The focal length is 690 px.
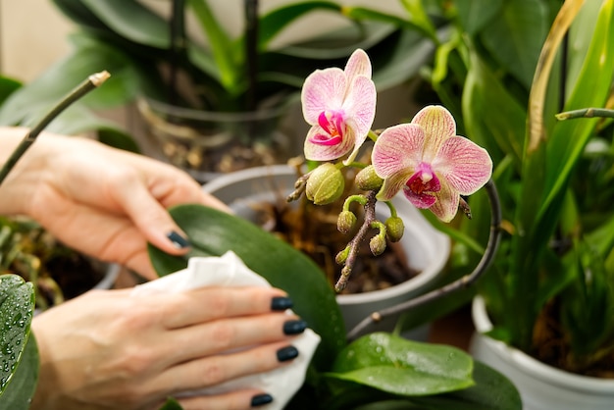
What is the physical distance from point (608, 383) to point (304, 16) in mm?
600

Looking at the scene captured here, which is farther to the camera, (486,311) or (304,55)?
(304,55)

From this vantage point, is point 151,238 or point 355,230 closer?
point 151,238

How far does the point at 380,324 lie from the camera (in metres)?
0.63

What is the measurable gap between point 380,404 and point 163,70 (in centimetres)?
64

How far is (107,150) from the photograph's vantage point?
651 millimetres

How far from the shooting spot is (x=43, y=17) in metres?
1.15

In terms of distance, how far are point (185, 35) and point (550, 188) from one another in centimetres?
58

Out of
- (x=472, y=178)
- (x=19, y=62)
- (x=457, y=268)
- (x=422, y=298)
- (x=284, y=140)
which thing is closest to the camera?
(x=472, y=178)

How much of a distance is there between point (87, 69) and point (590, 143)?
1.93 feet

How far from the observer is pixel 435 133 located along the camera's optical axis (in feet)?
0.89

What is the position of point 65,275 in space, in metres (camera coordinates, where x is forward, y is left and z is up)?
(0.76, 0.27, -0.08)

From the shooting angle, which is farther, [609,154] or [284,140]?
[284,140]

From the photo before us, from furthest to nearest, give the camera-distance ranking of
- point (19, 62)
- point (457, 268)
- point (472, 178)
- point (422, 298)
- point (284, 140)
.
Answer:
point (19, 62) → point (284, 140) → point (457, 268) → point (422, 298) → point (472, 178)

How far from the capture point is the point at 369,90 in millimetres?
270

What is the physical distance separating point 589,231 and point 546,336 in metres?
0.11

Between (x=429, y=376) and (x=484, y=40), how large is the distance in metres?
0.39

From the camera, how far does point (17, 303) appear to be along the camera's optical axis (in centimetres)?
32

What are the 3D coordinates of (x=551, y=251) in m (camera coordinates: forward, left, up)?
(0.58, -0.21, -0.04)

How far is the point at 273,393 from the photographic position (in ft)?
1.69

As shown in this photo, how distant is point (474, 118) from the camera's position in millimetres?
600

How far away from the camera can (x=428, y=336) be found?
2.31 ft

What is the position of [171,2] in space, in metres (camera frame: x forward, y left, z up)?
(0.88, 0.17, 0.26)
